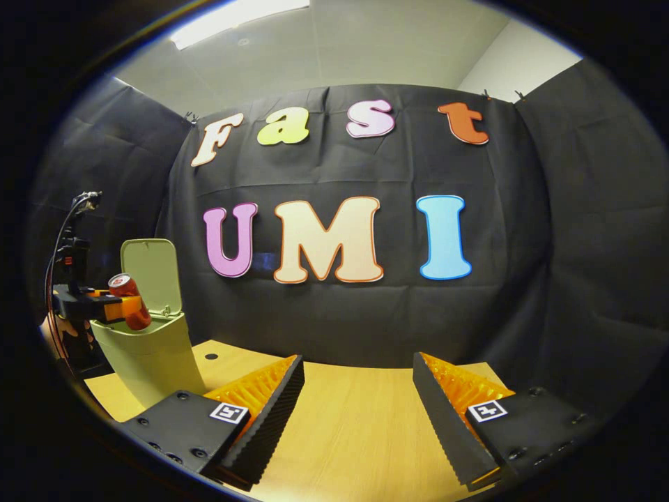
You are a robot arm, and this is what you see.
depth reading for the spot at <511, 331>:
567 mm
depth reading for the spot at <186, 210>:
872 mm
depth reading for the spot at <473, 257>:
617 mm
depth reading for the spot at <342, 260>:
715 mm
depth reading for the spot at <331, 315>:
711 mm
